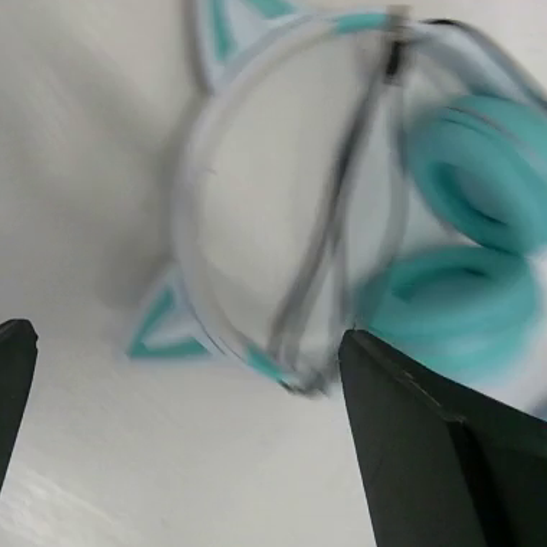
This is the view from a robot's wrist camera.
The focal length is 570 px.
TCP lateral offset to the teal-lined cat ear at pixel (241, 7): Right: 1.9 cm
jaw tips to the teal-lined cat ear at pixel (241, 7) forward along the gripper's pointing direction: 15.0 cm
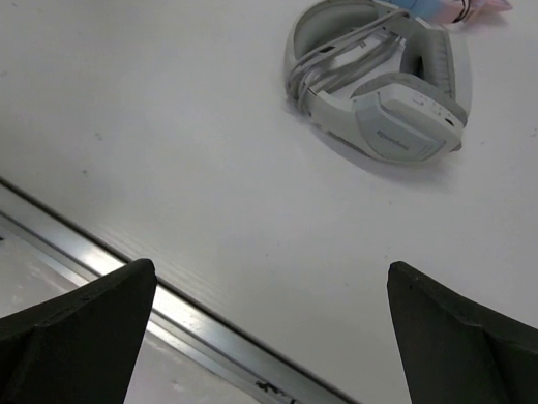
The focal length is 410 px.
TCP lateral offset to the headphones at pixel (406, 117): Right: 11.7 cm
jaw tips to the headphones at pixel (406, 117) forward along the gripper's pointing direction: 23.5 cm
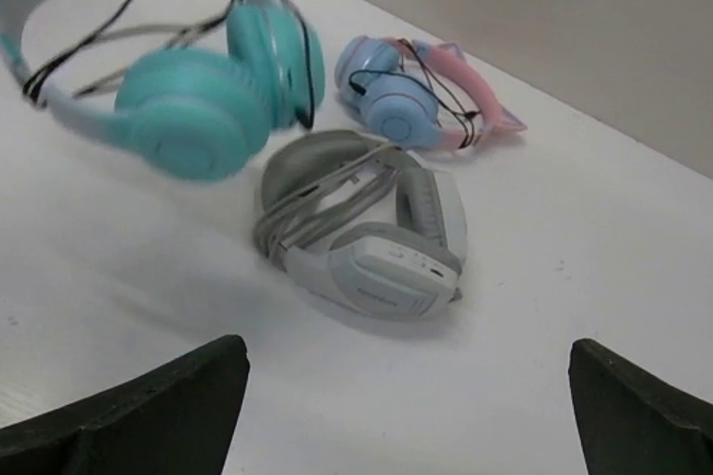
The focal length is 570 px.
TCP lateral offset to the headphones at pixel (380, 269): Left: 3.4 cm
jaw tips to the headphones at pixel (380, 269) forward along the gripper's pointing direction: 22.5 cm
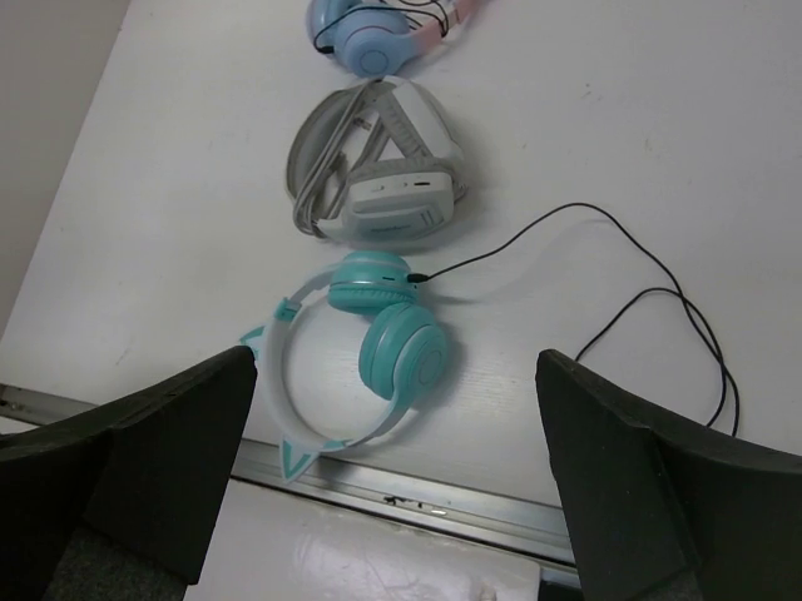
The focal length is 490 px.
TCP lateral offset to the teal-lined cat ear at pixel (296, 460): Left: 10.6 cm
jaw tips to the teal-lined cat ear at pixel (296, 460) forward along the gripper's pointing direction: 10.1 cm
